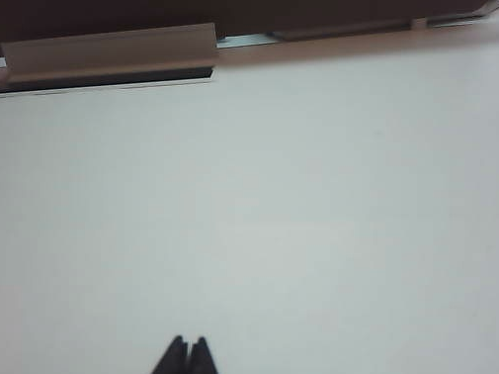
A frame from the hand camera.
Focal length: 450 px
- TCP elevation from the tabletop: 14.4 cm
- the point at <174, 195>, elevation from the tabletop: 0.0 cm
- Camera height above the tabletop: 22.5 cm
